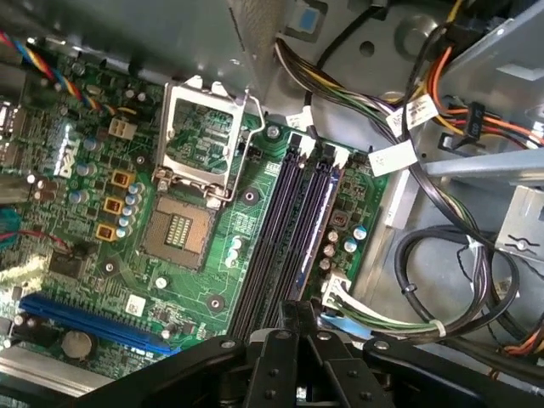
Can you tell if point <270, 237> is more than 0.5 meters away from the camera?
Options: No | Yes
No

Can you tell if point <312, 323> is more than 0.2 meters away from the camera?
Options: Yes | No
No

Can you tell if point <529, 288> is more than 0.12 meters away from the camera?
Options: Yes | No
Yes

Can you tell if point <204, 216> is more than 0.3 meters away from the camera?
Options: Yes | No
No

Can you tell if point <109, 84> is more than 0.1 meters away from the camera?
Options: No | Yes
Yes

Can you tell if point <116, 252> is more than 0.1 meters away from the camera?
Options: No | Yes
Yes

